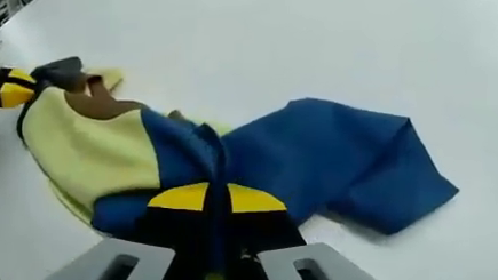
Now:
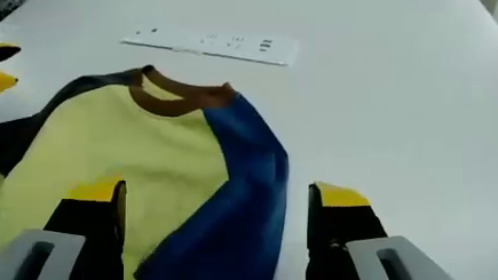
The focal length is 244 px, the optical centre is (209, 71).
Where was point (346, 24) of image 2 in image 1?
out of view
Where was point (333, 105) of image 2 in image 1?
out of view
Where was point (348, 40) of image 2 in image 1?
out of view
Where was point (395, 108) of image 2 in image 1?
out of view
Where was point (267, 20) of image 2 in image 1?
out of view
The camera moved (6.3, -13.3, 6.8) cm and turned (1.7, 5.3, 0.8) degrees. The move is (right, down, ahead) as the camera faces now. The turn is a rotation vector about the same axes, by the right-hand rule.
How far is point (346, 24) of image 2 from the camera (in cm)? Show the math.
Same point in image 1: out of view, so can't triangulate
Depth ≈ 31.5 cm
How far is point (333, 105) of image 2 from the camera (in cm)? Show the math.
Same point in image 1: out of view, so can't triangulate
Depth ≈ 22.0 cm
